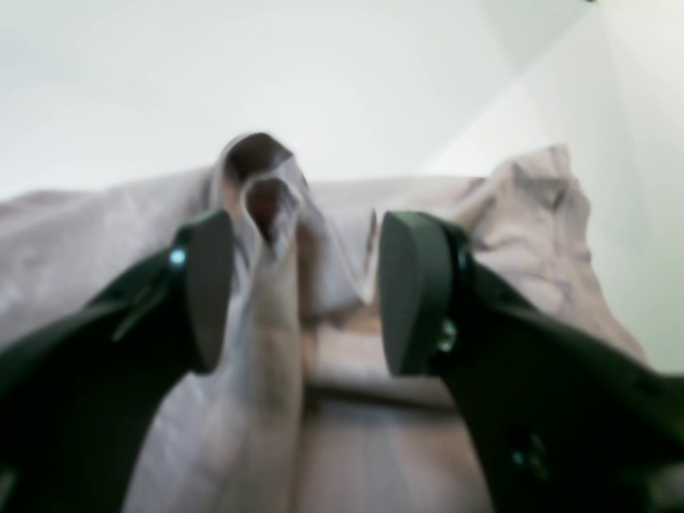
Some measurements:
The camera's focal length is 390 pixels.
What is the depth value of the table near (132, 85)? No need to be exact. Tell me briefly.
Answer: About 21 cm from the camera.
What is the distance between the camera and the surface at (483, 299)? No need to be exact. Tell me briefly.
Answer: Maybe 8 cm.
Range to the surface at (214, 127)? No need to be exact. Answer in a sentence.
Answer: It's 22 cm away.
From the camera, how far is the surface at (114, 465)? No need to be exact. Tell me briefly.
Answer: 7 cm or so.
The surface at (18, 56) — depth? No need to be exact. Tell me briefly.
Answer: 19 cm, roughly.
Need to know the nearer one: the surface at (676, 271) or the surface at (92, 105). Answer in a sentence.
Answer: The surface at (92, 105) is closer to the camera.
